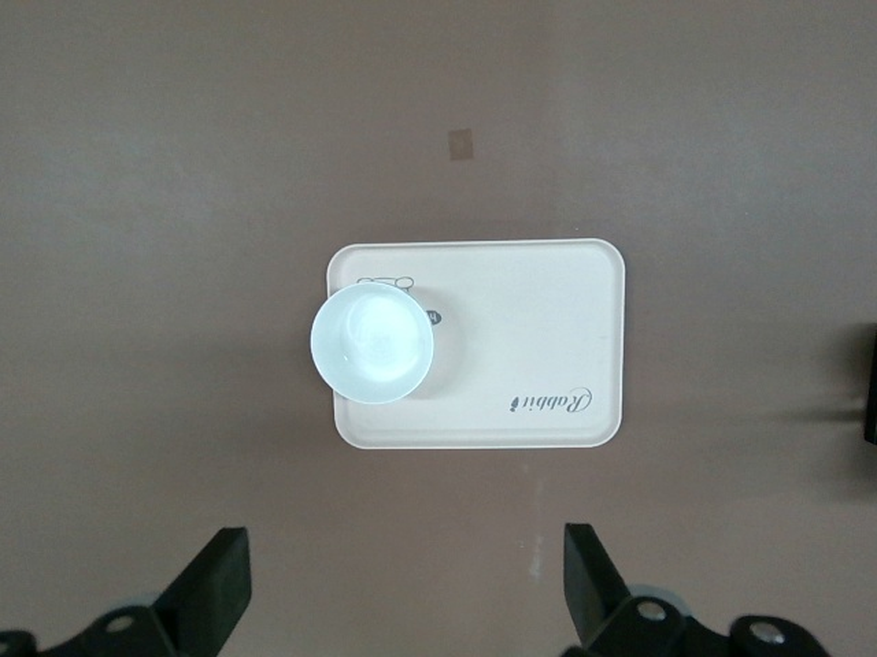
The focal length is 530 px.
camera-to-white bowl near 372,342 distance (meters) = 0.550
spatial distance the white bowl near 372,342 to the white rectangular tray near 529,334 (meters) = 0.164
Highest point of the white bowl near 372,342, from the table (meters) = 0.047
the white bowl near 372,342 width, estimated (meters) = 0.117
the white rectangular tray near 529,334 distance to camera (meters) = 0.556
